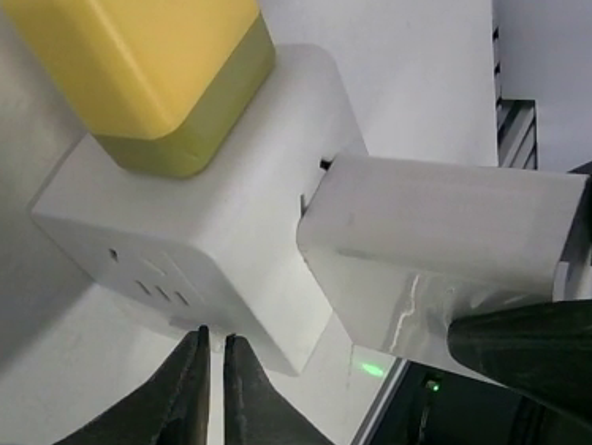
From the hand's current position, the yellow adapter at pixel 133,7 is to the left.
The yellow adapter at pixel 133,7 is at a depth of 4.1 inches.
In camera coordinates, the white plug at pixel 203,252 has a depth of 4.8 inches.
